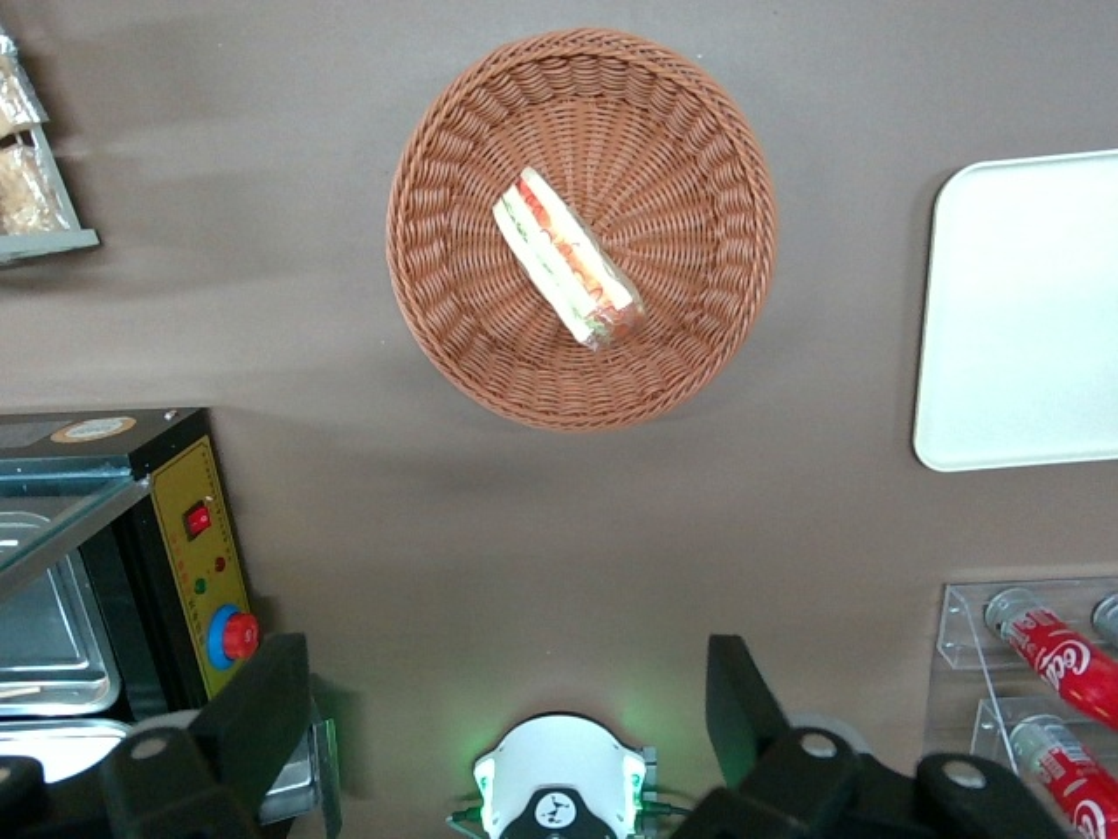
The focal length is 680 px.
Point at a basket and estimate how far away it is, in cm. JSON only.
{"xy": [641, 144], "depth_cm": 52.7}
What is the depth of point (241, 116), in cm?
53.6
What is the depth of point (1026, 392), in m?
0.599
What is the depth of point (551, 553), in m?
0.666
